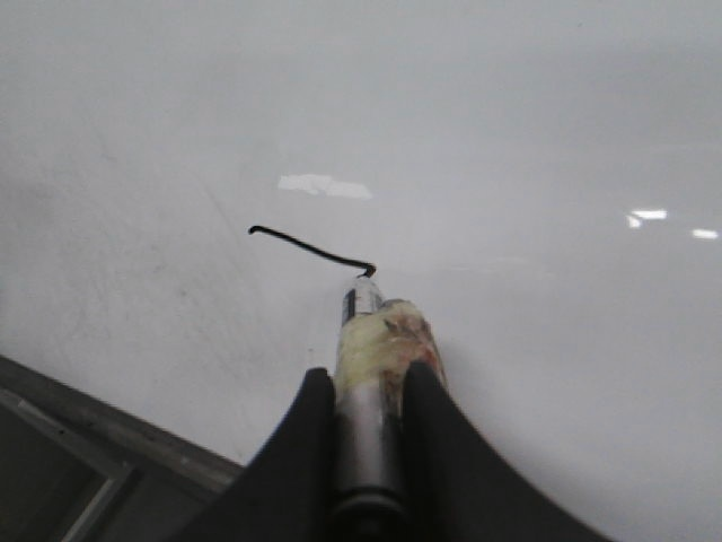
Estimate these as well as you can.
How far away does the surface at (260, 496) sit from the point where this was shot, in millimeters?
It's 70 millimeters away.
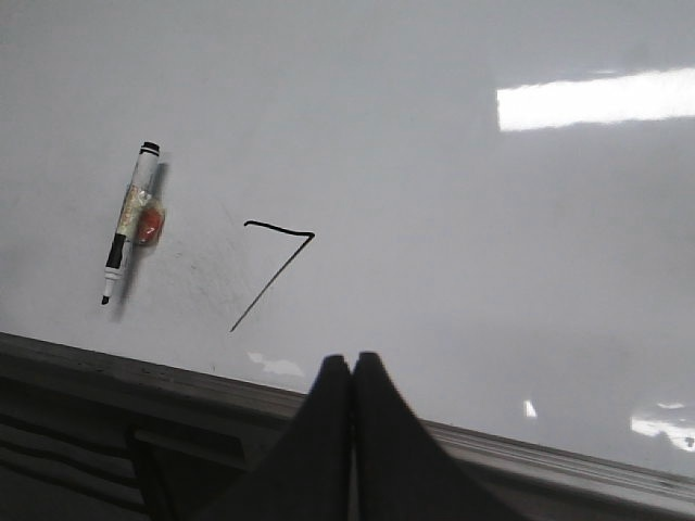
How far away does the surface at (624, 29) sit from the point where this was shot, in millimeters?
It's 325 millimeters away.
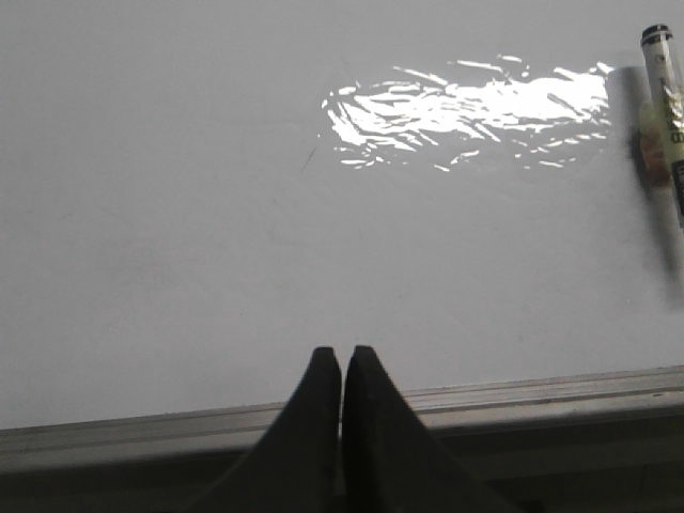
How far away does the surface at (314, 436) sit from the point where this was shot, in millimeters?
It's 78 millimeters away.
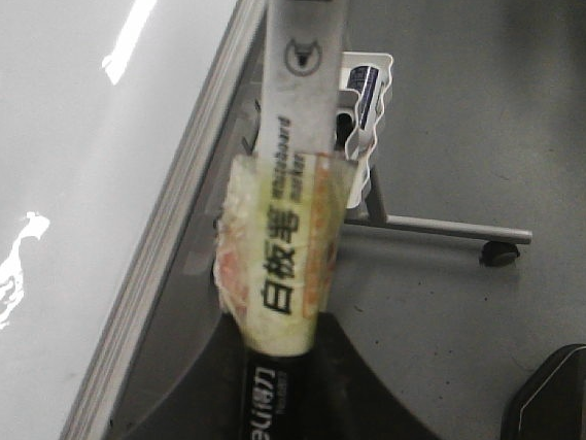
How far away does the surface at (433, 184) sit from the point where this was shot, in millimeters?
It's 1205 millimeters away.
